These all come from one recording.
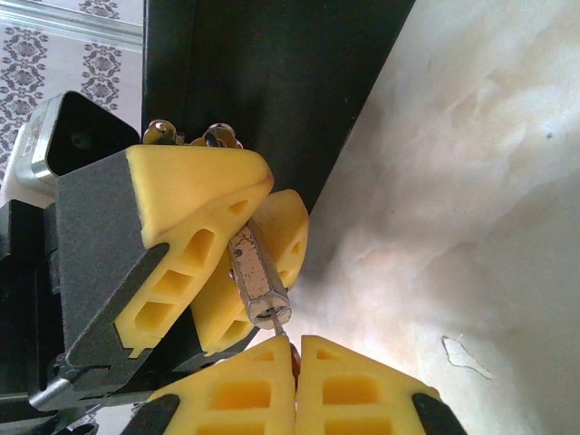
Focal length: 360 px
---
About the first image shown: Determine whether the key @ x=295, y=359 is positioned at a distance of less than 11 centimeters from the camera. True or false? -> true
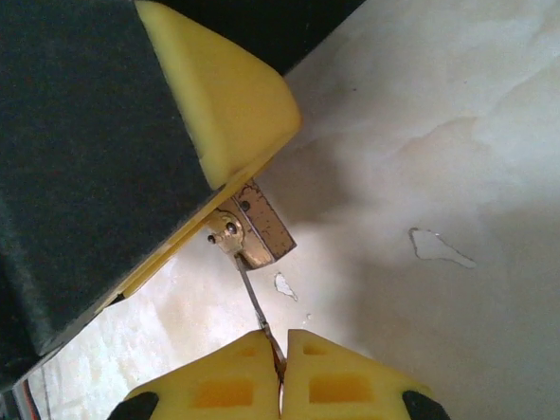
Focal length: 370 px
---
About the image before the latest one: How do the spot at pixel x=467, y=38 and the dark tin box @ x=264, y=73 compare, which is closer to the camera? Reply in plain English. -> The closer one is the spot at pixel x=467, y=38.
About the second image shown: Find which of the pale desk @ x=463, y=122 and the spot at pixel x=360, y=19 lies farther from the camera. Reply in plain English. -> The spot at pixel x=360, y=19 is the more distant one.
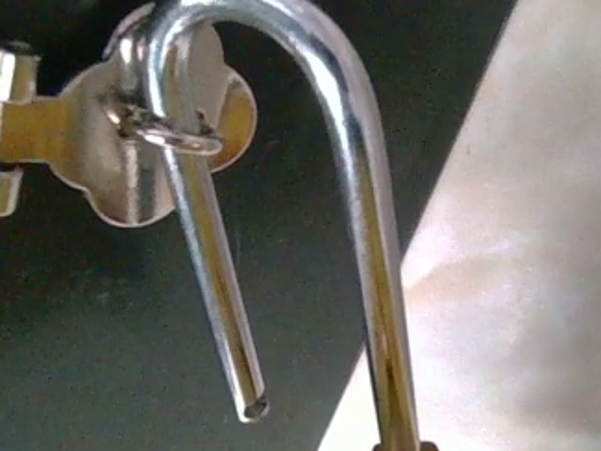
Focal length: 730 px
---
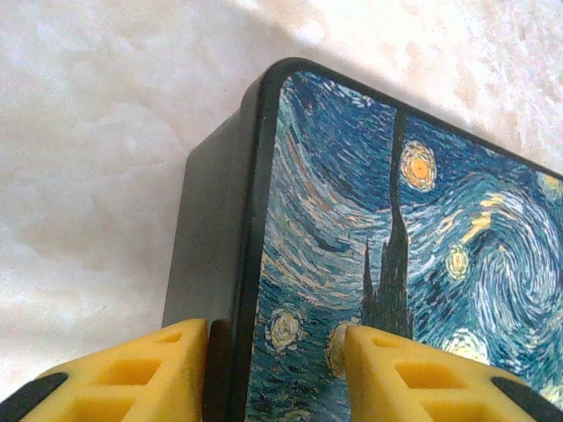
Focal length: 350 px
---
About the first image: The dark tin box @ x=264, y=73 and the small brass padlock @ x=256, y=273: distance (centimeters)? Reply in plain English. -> It's about 7.1 centimeters.
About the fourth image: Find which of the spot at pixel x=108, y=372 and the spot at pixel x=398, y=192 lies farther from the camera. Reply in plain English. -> My answer is the spot at pixel x=398, y=192.
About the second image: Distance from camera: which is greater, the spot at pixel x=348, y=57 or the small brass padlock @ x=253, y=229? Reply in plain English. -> the spot at pixel x=348, y=57
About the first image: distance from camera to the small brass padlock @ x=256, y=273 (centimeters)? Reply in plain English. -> Somewhere near 10.0 centimeters.
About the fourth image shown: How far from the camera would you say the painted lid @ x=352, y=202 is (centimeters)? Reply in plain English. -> 9.8 centimeters from the camera.
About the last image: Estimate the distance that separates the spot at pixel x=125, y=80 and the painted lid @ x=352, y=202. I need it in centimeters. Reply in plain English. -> It's about 11.9 centimeters.
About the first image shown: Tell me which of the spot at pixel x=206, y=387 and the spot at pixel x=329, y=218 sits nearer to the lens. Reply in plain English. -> That would be the spot at pixel x=206, y=387.
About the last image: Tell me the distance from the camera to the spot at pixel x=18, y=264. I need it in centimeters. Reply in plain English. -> 13.0 centimeters, roughly.
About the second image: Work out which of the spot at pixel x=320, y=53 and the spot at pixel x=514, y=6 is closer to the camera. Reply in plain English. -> I'd say the spot at pixel x=514, y=6.
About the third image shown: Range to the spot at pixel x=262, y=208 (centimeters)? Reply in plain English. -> I'd say 10.8 centimeters.
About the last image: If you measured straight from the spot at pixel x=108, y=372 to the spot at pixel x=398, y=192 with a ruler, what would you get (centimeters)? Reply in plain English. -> ~9.0 centimeters
